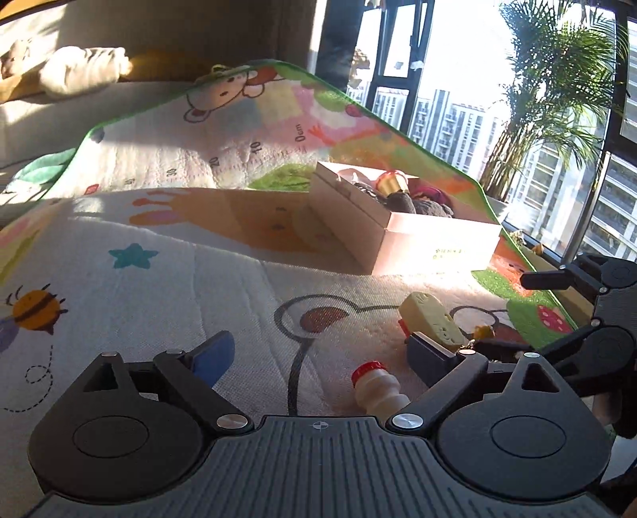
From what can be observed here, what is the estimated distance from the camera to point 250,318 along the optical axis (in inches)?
8.19

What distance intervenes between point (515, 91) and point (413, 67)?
1.357 m

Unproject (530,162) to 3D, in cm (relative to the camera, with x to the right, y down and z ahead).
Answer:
(151.2, -71.5, 165.5)

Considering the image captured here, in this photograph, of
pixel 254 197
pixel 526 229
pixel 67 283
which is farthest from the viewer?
pixel 526 229

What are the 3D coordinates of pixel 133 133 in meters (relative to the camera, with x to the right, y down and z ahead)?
(-0.478, -0.331, 0.604)

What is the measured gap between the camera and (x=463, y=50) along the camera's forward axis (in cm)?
194.6

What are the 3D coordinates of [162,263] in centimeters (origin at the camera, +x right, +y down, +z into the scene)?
(-13.5, 0.1, 23.1)

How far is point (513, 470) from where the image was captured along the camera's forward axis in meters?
0.038

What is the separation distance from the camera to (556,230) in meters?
1.720

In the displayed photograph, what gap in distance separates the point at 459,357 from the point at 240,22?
146.9cm

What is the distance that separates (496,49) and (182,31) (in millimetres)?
2319

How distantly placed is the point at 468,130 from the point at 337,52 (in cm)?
169.2

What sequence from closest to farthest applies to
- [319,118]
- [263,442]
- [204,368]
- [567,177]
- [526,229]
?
[263,442], [204,368], [319,118], [567,177], [526,229]

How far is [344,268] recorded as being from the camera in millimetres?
300

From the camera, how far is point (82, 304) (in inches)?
6.16

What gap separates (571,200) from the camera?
1.555 meters

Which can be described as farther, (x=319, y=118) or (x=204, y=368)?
(x=319, y=118)

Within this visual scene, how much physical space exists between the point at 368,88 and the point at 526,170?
2.219m

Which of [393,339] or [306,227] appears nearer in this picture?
[393,339]

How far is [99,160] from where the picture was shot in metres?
0.565

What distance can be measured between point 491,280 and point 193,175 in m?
0.589

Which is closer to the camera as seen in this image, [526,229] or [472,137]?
[526,229]

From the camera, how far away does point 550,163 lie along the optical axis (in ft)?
5.391
